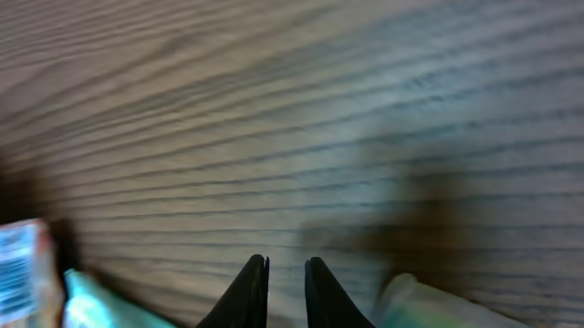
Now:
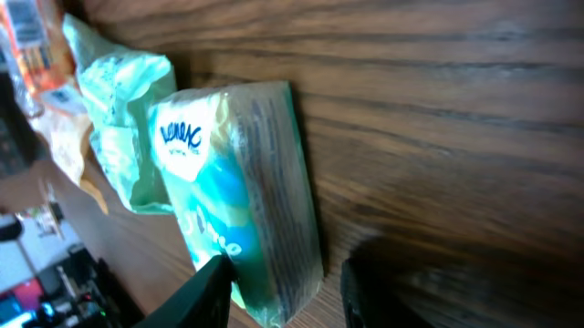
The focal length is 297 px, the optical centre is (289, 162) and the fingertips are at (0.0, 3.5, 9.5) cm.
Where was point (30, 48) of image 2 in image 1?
[15, 321]
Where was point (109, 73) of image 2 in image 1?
out of view
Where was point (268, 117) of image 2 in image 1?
out of view
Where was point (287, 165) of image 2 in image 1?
out of view
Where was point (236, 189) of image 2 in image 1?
out of view
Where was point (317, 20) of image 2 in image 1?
out of view
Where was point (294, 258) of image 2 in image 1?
out of view
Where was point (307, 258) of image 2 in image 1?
out of view
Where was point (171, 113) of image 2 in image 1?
out of view
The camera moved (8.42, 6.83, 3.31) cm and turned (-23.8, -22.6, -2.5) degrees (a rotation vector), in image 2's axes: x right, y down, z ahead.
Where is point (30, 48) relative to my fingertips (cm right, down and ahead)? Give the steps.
In image 1: (15, 321)
Lens distortion: small
With the camera's turn undone = (15, 321) rotated by (23.8, 22.6, 2.5) degrees = (193, 161)
Shift in x = 193 − 30 = 163 px
Pixels from centre = 193 − 289 = -96 px
Depth = (focal length × move right − pixels from centre × move ahead) ÷ shift = (297 × 8.42 − (-96) × 3.31) ÷ 163 = (2500.74 − (-317.76)) ÷ 163 = 2818.5 ÷ 163 = 17.3 cm
Right of the camera ≈ -15.3 cm
Down from the camera ≈ -6.7 cm
Offset = (right, down, depth) − fingertips = (-15.3, -6.7, 17.3) − (0.0, 3.5, 9.5) = (-15.3, -10.2, 7.8) cm
Between the fingers? no
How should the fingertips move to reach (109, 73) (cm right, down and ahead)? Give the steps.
In image 1: out of view, so can't triangulate
Depth ≈ 11.1 cm
Right of the camera = (x − centre x) × depth ÷ focal length = (109 − 289) × 11.1 ÷ 297 = -6.7 cm
Down from the camera = (y − centre y) × depth ÷ focal length = (73 − 162) × 11.1 ÷ 297 = -3.3 cm
Offset = (right, down, depth) − fingertips = (-6.7, -3.3, 11.1) − (0.0, 3.5, 9.5) = (-6.7, -6.8, 1.6) cm
Between the fingers? no
